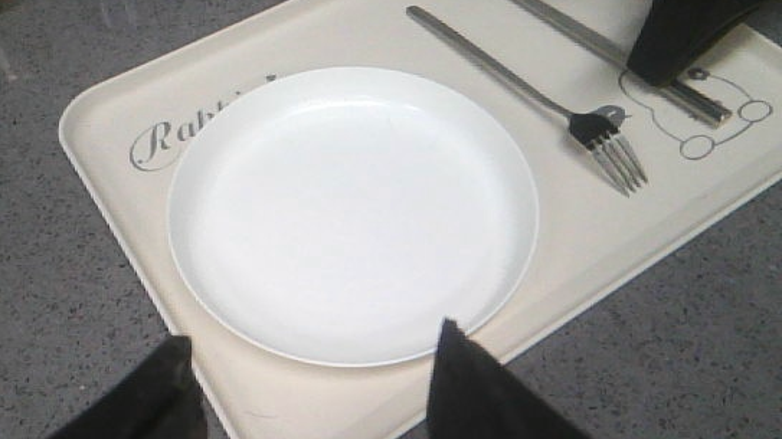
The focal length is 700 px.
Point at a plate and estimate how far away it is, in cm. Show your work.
Pixel: (354, 213)
Endpoints: (167, 217), (537, 217)
Apparent size = 537 - 167 = 370 px
Real size ~ 18.2 cm
Distance from the camera = focal length * real size / apparent size = 700 * 18.2 / 370 = 34.4 cm
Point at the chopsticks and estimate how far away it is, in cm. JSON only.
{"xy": [581, 36], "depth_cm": 43.6}
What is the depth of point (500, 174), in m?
0.370
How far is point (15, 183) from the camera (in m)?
0.393
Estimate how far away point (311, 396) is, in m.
0.312
